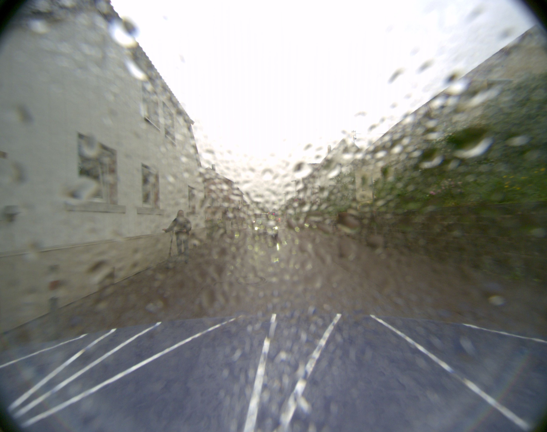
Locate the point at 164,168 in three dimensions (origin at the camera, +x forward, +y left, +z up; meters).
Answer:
(6.78, 3.90, 1.75)

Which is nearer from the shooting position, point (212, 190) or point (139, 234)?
point (139, 234)

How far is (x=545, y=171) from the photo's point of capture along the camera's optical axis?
433 cm

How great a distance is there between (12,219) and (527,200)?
347 inches

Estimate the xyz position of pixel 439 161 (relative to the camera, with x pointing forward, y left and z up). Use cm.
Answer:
(649, -556, 190)

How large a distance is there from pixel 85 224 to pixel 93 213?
246 mm

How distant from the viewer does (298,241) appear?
1147 cm

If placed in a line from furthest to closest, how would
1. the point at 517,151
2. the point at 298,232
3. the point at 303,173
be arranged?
the point at 303,173
the point at 298,232
the point at 517,151

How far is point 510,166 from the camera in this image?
469 centimetres

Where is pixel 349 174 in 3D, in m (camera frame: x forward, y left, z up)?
(22.01, -8.62, 4.98)

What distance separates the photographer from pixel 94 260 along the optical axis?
379 centimetres

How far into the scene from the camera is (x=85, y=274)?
11.8 ft

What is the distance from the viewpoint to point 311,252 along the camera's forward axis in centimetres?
809

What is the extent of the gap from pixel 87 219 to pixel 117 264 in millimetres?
1218

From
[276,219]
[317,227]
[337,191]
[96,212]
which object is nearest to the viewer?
[96,212]

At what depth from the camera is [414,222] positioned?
243 inches

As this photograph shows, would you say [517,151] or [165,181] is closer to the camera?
[517,151]

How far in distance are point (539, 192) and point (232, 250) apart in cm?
958

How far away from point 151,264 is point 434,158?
32.8 feet

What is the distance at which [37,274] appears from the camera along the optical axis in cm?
283

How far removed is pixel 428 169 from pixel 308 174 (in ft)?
72.2

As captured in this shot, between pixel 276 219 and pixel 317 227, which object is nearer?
pixel 317 227

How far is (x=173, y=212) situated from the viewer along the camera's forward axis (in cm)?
737
